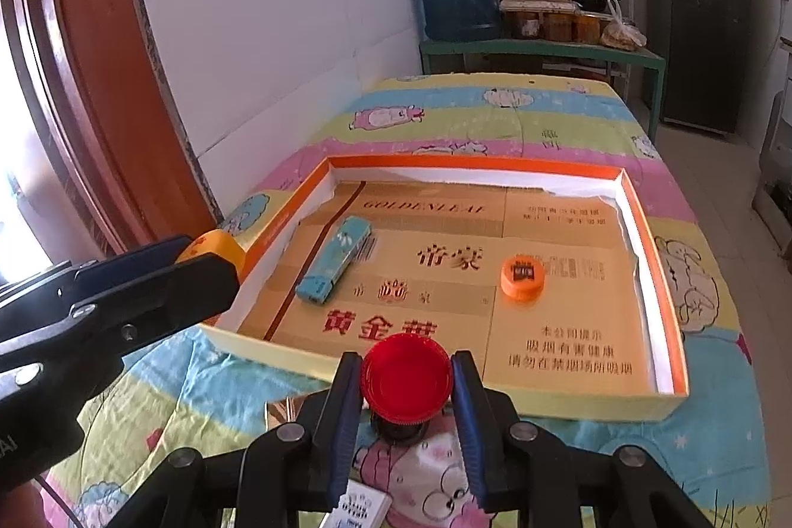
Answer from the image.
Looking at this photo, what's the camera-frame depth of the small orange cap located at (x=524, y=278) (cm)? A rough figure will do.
The depth is 23 centimetres.
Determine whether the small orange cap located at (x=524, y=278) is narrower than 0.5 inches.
No.
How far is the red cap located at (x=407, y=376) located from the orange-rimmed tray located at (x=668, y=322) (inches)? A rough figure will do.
Roughly 6 inches in a straight line.
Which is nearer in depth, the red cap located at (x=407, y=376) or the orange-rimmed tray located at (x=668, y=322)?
Looks like the red cap.
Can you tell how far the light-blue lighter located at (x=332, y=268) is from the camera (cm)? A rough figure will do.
Somewhere near 26 centimetres.
